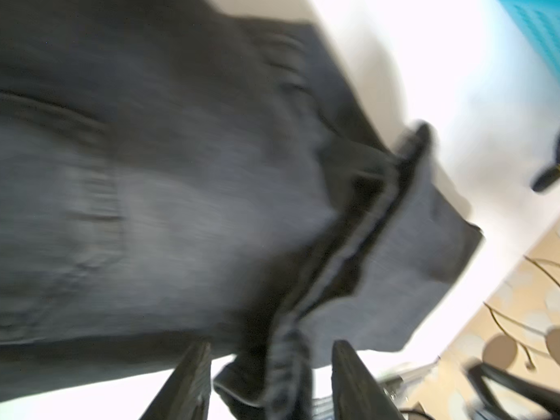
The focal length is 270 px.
How far above or below the gripper's pointing line is the cloth at [147, 188] in the wrist camera image?
Answer: Roughly 0.036 m up.
In 3D, how far are the fingertips from the back pocket?
Answer: approx 0.113 m
Does the cloth at [147, 188] appear on the left or right relative to the tool tip?
Answer: Left, no doubt.
Robot, how far forward along the approach axis is the cloth at [147, 188] from your fingertips?
Answer: Roughly 0.054 m ahead of the tips.
